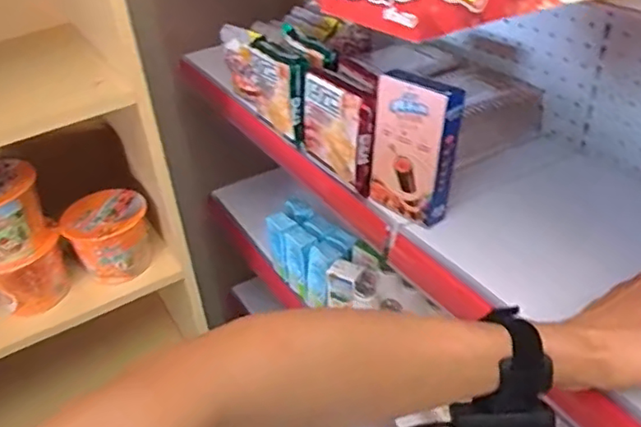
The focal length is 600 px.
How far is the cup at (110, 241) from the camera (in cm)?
96.0
